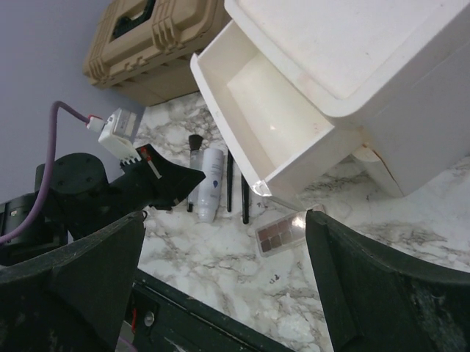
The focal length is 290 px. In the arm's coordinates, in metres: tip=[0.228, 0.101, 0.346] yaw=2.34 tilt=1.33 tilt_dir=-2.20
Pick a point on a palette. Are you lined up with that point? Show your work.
Palette: at (284, 234)
Going straight down, the gripper lands at: (375, 267)
Offset right in the image ≈ -0.133 m
Offset up in the image ≈ 0.065 m
Image right, in the arm's axes = (cos(yaw), sin(yaw)) = (cos(2.34), sin(2.34)) = (-0.696, 0.718)
Image up, in the arm's axes = (-sin(yaw), cos(yaw)) = (-0.718, -0.696)
Move = offset right × image right + offset up × image up = -0.133 × (-0.696, 0.718) + 0.065 × (-0.718, -0.696) = (0.046, -0.141) m
New position = tip + move = (0.228, 0.101) + (0.046, -0.141) = (0.274, -0.040) m
Distance to move = √(0.046² + (-0.141)²) = 0.148 m
Lined up (within 0.02 m)? 0.148 ≥ 0.02, so no
